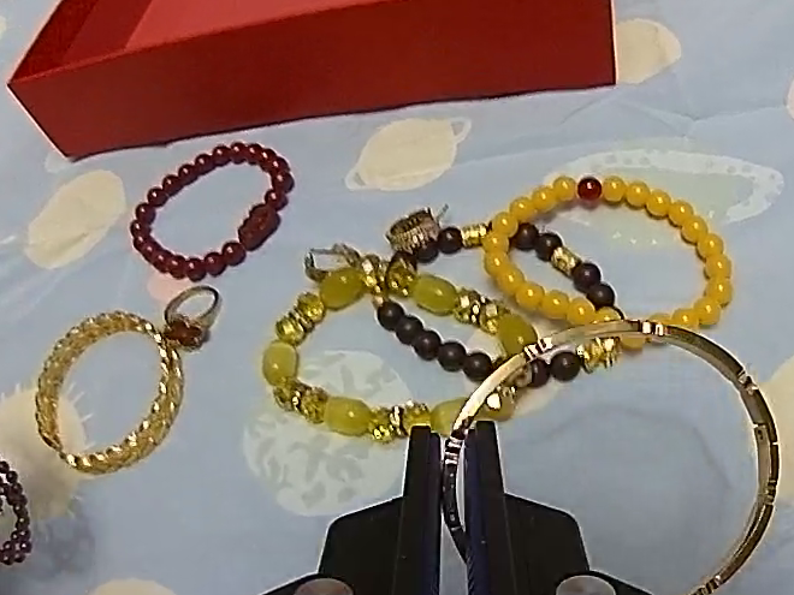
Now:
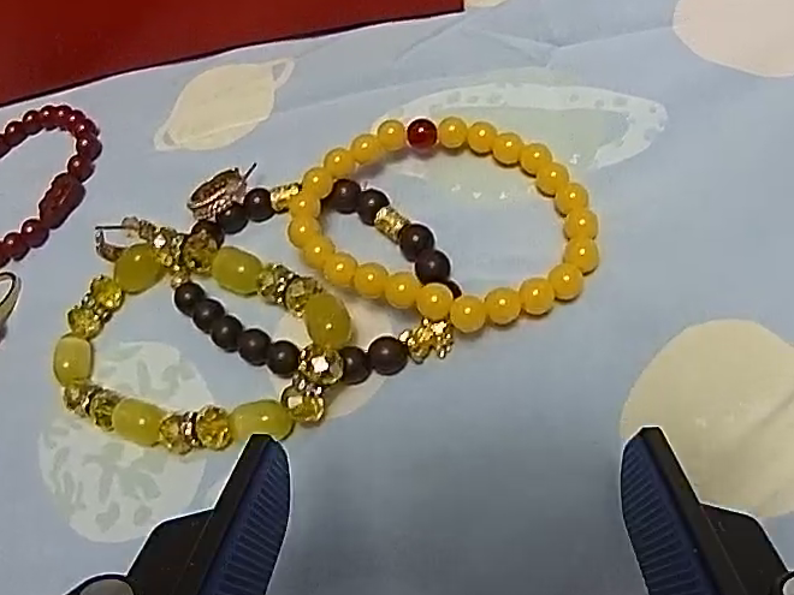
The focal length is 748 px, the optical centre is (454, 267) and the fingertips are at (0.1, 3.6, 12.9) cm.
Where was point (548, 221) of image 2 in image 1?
[691, 264]
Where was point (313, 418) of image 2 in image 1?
[505, 414]
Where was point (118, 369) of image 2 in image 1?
[322, 372]
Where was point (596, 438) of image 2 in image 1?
[723, 436]
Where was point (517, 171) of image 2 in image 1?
[666, 222]
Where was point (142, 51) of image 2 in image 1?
[325, 102]
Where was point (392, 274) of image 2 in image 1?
[573, 300]
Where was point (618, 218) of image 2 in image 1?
[747, 263]
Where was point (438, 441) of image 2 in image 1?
[599, 436]
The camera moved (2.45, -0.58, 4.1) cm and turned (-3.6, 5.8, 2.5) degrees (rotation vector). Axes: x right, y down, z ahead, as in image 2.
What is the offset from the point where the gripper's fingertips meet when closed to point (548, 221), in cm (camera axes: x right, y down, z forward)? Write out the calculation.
Match in image 1: (691, 264)
Lens distortion: too large to triangulate
Depth by eye ≈ 16.9 cm
Right of the camera = (x - centre x) · depth / focal length = (548 - 454) · 16.9 / 748 = 2.1 cm
Down from the camera = (y - centre y) · depth / focal length = (221 - 267) · 16.9 / 748 = -1.0 cm
Offset = (right, down, depth) - fingertips = (2.1, -1.0, 16.9) - (0.1, 3.6, 12.9) = (2.0, -4.6, 4.0) cm
If I closed now, would that point be between the fingertips? no
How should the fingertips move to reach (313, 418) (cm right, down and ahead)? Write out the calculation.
Match in image 1: (505, 414)
Lens distortion: small
Corrected for the turn = (505, 414) rotated by (3.6, -5.8, -2.5) degrees = (434, 365)
Disparity in x = 434 - 313 = 121 px
Pixels from centre = 434 - 454 = -20 px
Depth = (focal length · move right - pixels from centre · move ahead) / disparity = (748 · 2.45 - (-20) · 4.1) / 121 = (1832.6 - (-82)) / 121 = 1914.6 / 121 = 15.8 cm
Right of the camera ≈ -3.1 cm
Down from the camera ≈ 3.3 cm
Offset = (right, down, depth) - fingertips = (-3.1, 3.3, 15.8) - (0.1, 3.6, 12.9) = (-3.2, -0.3, 2.9) cm
If I closed now, would that point be between the fingertips? no
